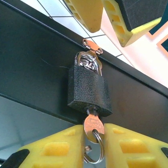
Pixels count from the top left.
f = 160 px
The gap from the gripper tips to the key at (93, 125) is around 0.4 cm.
You point straight at the padlock at (89, 90) after moving 0.2 cm left and 1.6 cm up.
The side offset from the fingertips to the dark box at (14, 49) works out to 5.4 cm left.
Distance from the fingertips to the copper hasp at (92, 47): 8.5 cm.
Measured from the camera, the dark box at (14, 49) is 10.7 cm away.
From the viewpoint of this photo, the padlock at (89, 90) is 10.5 cm away.
